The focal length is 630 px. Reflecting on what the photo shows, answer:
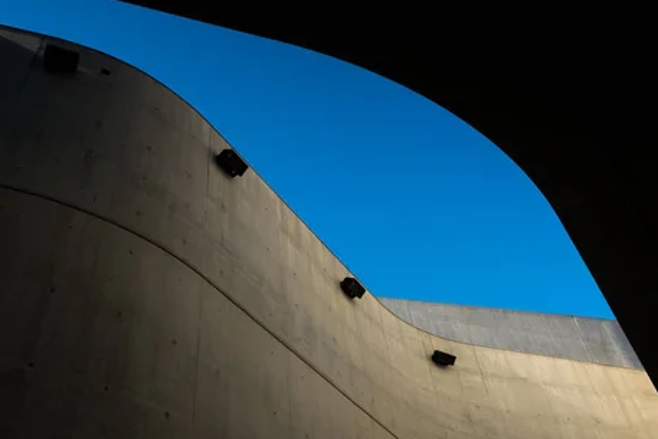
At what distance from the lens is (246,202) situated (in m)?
9.32

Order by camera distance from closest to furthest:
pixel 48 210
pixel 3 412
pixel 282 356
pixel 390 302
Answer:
pixel 3 412
pixel 48 210
pixel 282 356
pixel 390 302

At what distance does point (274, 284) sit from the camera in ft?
29.1

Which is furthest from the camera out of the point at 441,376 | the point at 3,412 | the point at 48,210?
the point at 441,376

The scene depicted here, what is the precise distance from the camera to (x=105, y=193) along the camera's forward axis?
6840 millimetres

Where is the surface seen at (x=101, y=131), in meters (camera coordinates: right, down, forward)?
(-2.76, -1.07, 7.55)

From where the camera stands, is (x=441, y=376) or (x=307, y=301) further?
(x=441, y=376)

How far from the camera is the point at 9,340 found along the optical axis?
508 centimetres

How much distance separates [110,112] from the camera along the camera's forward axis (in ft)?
25.8

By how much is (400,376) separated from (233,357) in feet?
15.7

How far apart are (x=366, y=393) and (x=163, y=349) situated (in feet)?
14.4

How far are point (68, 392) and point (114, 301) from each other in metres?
1.15

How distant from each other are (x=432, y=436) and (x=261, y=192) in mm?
4972

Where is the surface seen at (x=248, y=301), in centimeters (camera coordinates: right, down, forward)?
(-103, 105, 803)

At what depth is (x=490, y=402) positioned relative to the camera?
12204 millimetres

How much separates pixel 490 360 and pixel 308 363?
18.9ft

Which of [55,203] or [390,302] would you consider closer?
[55,203]

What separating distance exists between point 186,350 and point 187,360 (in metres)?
0.11

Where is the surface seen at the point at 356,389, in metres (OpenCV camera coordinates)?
(0.40, 2.54, 9.51)

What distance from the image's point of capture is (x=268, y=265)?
9000 millimetres

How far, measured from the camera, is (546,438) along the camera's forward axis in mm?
11927

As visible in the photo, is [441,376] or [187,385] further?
[441,376]

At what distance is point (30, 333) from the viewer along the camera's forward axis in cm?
524
